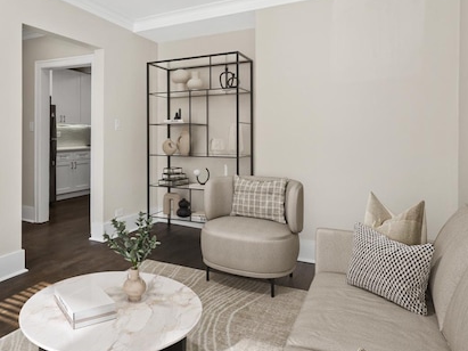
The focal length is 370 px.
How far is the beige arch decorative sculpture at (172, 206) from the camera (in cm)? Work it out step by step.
Edges: (170, 192), (170, 216)
True size ≈ 31.0 cm
Apparent size = 216 - 192 = 24 px
Depth = focal length · true size / apparent size = 370 · 31.0 / 24 = 477.9 cm
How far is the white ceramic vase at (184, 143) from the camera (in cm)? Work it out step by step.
Edges: (184, 130), (184, 156)
True size ≈ 32.5 cm
Apparent size = 156 - 130 = 26 px
Depth = focal length · true size / apparent size = 370 · 32.5 / 26 = 462.5 cm
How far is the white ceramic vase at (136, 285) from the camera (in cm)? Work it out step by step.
Edges: (134, 268), (134, 302)
True size ≈ 17.0 cm
Apparent size = 302 - 268 = 34 px
Depth = focal length · true size / apparent size = 370 · 17.0 / 34 = 185.0 cm
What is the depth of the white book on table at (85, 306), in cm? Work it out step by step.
Edges: (58, 305), (116, 305)
True size ≈ 26.9 cm
Apparent size = 116 - 58 = 58 px
Depth = focal length · true size / apparent size = 370 · 26.9 / 58 = 171.6 cm
